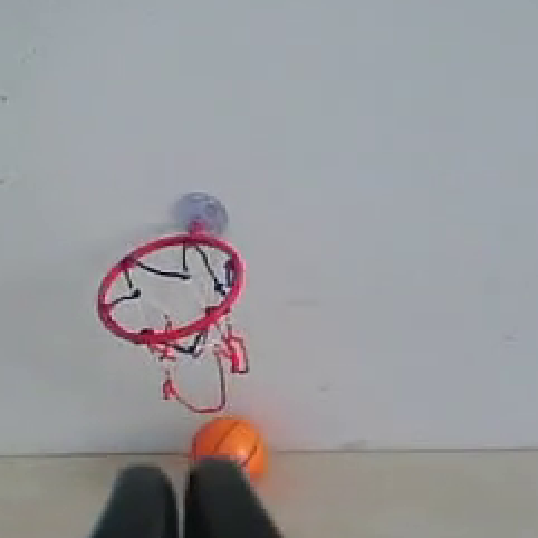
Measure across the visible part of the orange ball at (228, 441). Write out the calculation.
Real size ≈ 5.9 cm
Edges: (198, 430), (267, 456)
Size in the image = √((267 − 198)² + (456 − 430)²) = 74 px
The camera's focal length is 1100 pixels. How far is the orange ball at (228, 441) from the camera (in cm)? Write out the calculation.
Distance = focal length × real size ÷ size in the image = 1100 × 5.9 ÷ 74 = 87.7 cm
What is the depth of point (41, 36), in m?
0.740
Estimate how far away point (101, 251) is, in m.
0.838
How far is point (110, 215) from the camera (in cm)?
81.6
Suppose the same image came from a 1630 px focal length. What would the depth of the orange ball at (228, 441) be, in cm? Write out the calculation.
Distance = focal length × real size ÷ size in the image = 1630 × 5.9 ÷ 74 = 130.0 cm
